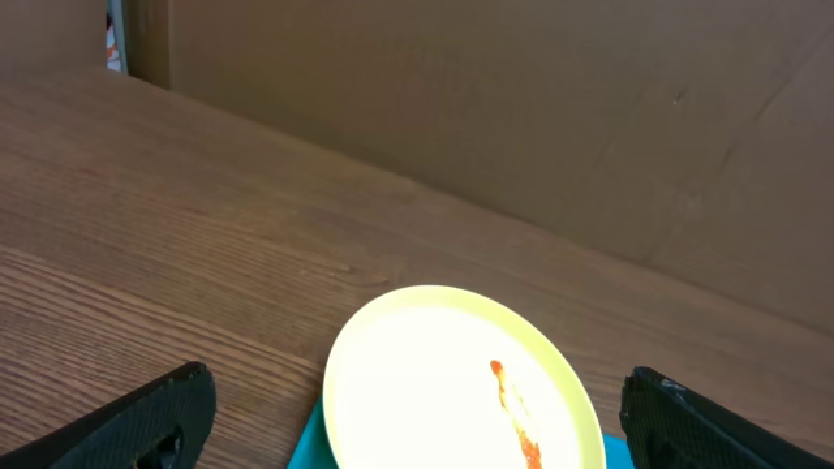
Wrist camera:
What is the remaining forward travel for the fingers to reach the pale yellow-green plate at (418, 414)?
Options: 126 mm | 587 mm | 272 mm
126 mm
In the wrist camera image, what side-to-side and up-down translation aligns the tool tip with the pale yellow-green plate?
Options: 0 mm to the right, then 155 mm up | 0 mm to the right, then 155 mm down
0 mm to the right, then 155 mm down
